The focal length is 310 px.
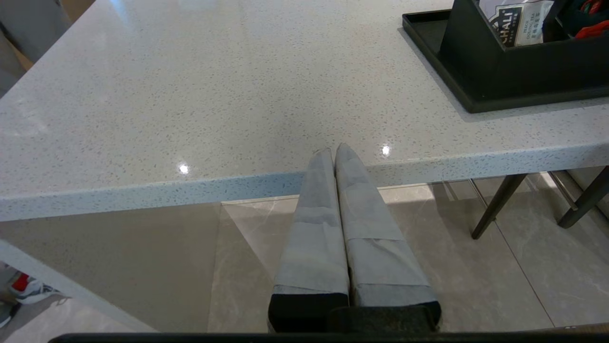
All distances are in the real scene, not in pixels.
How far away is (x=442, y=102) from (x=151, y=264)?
706 mm

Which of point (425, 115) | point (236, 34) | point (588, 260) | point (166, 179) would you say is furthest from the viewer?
point (588, 260)

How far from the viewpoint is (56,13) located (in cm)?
115.6

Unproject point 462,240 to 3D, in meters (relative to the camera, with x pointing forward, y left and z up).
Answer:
(1.207, -0.618, -0.248)

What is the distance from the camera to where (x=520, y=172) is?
1.133ft

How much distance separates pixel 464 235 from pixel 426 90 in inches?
39.63

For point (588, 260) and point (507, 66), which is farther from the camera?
point (588, 260)

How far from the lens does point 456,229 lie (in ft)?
4.06

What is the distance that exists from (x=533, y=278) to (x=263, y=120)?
120.8cm

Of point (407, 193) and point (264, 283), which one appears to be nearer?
point (264, 283)

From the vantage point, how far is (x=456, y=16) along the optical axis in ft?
1.28

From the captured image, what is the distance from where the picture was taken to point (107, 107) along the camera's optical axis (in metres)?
0.41

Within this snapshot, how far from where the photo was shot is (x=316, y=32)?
519 millimetres

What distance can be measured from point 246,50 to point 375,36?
8.16 inches

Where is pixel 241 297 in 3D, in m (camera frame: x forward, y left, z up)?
(1.156, 0.232, -0.449)

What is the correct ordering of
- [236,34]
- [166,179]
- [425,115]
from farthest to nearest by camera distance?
[236,34], [425,115], [166,179]

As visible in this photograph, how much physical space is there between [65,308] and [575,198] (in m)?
2.02

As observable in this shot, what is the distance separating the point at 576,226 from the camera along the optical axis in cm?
120.6

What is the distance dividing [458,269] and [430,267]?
0.10 m

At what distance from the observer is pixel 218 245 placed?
4.218 ft

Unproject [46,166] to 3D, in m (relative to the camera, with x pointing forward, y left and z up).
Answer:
(0.351, 0.292, 0.013)

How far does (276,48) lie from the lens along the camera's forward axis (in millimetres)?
490

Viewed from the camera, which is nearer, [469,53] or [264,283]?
[469,53]
